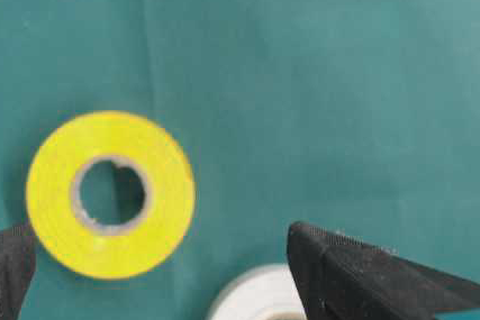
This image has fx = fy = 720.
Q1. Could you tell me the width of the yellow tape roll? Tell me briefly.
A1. The yellow tape roll has a width of 75 mm.

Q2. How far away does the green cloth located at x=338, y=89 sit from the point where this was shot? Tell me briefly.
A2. The distance between the lens and the green cloth located at x=338, y=89 is 337 mm.

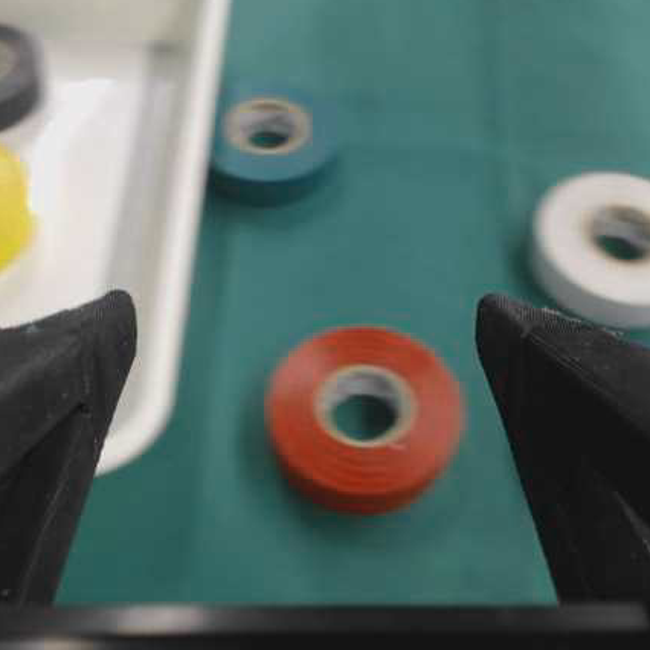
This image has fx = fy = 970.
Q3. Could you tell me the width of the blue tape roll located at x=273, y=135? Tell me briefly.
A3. The blue tape roll located at x=273, y=135 has a width of 56 mm.

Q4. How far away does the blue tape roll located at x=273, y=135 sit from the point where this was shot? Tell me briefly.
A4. The distance between the lens and the blue tape roll located at x=273, y=135 is 481 mm.

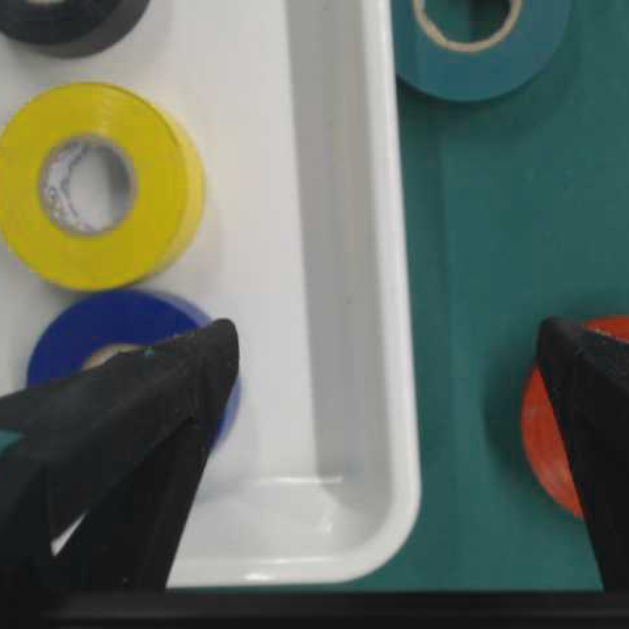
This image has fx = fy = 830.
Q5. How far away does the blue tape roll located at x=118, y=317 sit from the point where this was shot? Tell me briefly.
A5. The distance between the lens and the blue tape roll located at x=118, y=317 is 302 mm.

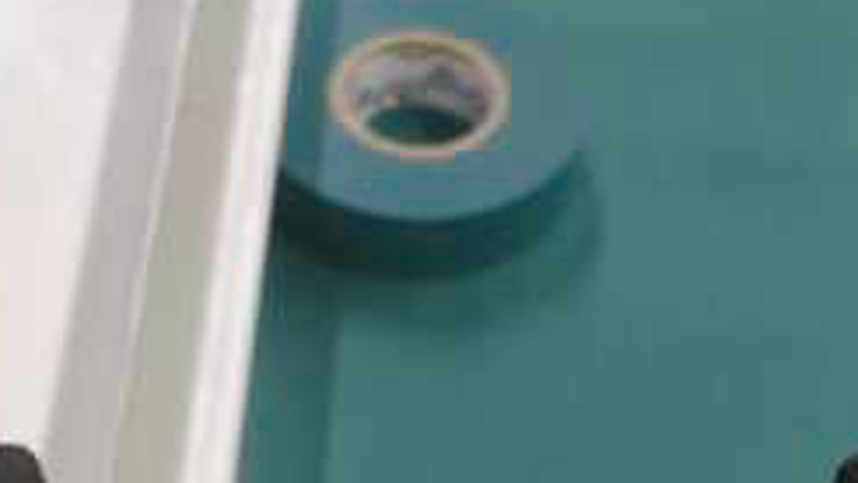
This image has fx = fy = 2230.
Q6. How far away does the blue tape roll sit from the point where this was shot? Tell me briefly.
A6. The distance between the lens and the blue tape roll is 454 mm.

